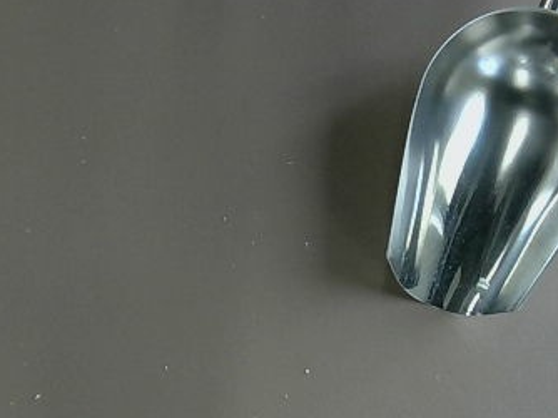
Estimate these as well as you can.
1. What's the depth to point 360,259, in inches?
15.5in
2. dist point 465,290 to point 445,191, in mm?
50mm
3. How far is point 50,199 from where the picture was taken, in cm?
40.3cm
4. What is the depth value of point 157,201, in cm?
40.0cm
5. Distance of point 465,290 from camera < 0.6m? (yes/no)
yes
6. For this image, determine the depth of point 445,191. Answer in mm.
375mm
